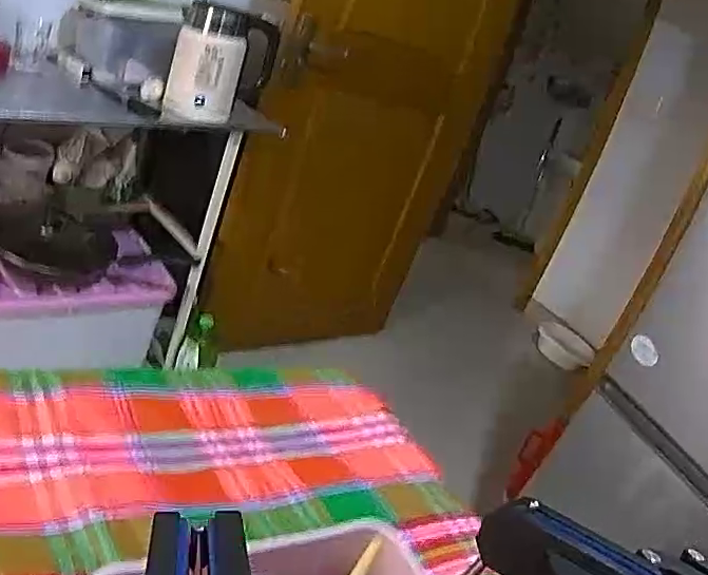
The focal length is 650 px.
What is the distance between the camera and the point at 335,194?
1.789 metres

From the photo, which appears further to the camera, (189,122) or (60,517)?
(189,122)

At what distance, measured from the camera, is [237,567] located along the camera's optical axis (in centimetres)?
9.6

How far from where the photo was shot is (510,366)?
2558 mm

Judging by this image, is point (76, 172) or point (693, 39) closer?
point (76, 172)

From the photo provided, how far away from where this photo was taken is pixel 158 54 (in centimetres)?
133.2

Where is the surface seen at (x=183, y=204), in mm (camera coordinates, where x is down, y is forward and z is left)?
(-207, 1533, 408)

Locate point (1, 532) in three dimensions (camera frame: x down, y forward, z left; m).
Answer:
(0.147, 0.328, 0.208)

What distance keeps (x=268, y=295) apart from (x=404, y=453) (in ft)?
4.264

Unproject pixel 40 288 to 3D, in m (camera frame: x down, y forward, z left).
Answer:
(-0.007, 1.227, 0.640)

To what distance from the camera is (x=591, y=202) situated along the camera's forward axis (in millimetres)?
2910

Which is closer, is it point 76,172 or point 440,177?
point 76,172

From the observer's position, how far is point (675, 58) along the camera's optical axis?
252.1cm

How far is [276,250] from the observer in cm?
175.3

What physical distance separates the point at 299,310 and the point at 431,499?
146.9 centimetres

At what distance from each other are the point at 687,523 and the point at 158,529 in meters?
1.172

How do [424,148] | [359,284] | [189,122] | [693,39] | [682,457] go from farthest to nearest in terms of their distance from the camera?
[693,39] → [359,284] → [424,148] → [189,122] → [682,457]

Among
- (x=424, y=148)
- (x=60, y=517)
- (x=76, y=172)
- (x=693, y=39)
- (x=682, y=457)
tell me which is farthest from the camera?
(x=693, y=39)

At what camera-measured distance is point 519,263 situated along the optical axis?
382.7 cm

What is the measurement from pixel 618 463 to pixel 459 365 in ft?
4.134

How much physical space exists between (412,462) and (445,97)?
152.2cm

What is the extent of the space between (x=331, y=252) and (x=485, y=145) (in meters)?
2.030

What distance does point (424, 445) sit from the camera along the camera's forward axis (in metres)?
1.858
